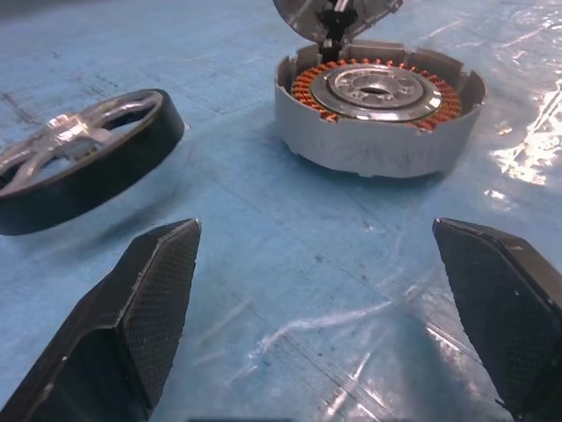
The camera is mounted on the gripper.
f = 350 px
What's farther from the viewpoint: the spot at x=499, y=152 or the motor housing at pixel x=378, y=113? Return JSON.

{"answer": "spot at x=499, y=152"}

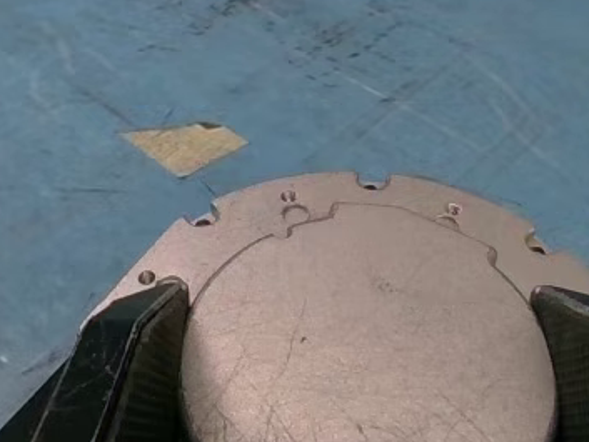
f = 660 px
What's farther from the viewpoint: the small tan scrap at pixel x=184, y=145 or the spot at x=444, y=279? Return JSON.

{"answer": "small tan scrap at pixel x=184, y=145"}

